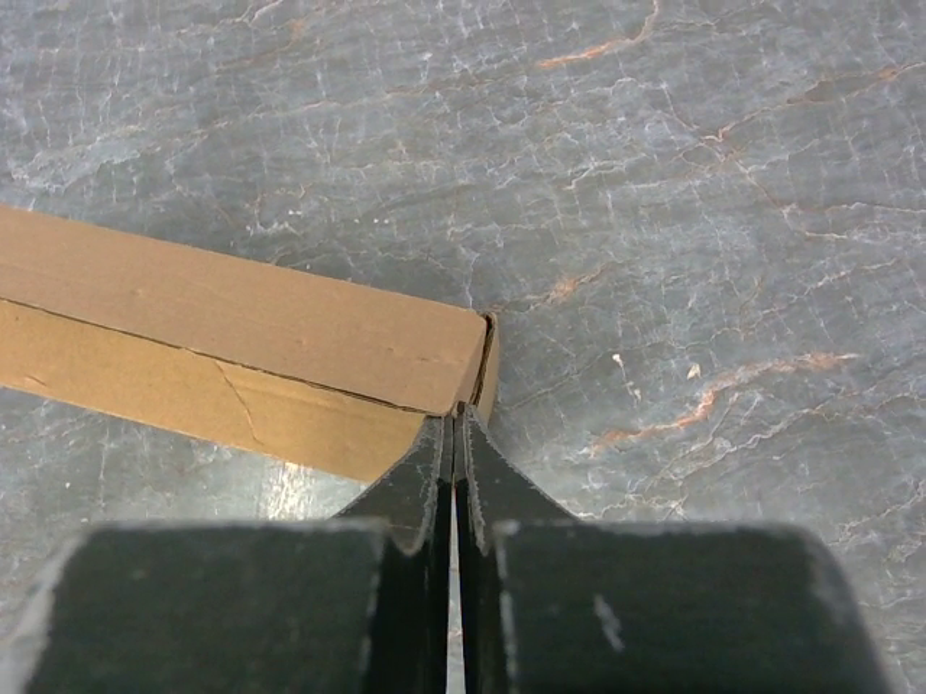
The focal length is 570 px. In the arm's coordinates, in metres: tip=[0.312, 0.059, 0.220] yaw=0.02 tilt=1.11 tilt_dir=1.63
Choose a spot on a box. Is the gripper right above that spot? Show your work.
Box: pixel (300, 367)
Where the gripper would land: (480, 453)
Gap right in the image: about -0.046 m
Gap up in the image: about 0.016 m
Image right, in the arm's axes = (cos(yaw), sin(yaw)) = (cos(0.02), sin(0.02)) = (1.000, 0.020)
Image up, in the arm's axes = (-sin(yaw), cos(yaw)) = (-0.020, 1.000)
Move = gap right * image right + gap up * image up = -0.046 * (1.000, 0.020) + 0.016 * (-0.020, 1.000) = (-0.046, 0.015) m
Goal = tip + move = (0.312, 0.059) + (-0.046, 0.015) = (0.266, 0.074) m
Length of the move = sqrt((-0.046)^2 + 0.015^2) = 0.048 m
Lined up (within 0.02 m)? 0.048 >= 0.02, so no
